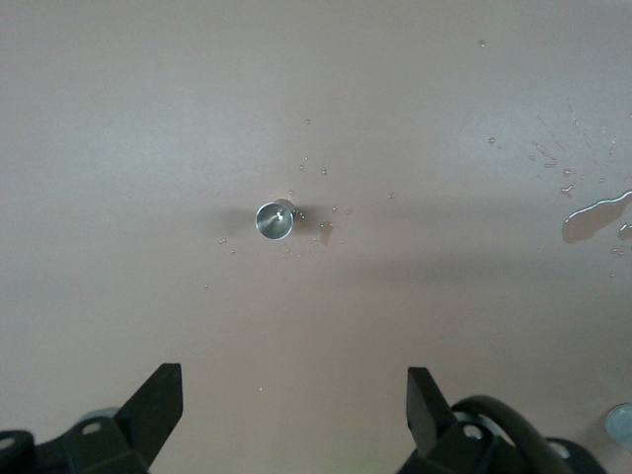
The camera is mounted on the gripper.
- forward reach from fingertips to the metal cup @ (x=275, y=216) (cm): 36.2
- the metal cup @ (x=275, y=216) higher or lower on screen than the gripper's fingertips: higher
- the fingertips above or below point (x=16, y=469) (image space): above
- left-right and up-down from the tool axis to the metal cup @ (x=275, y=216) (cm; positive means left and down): (5.0, -6.4)
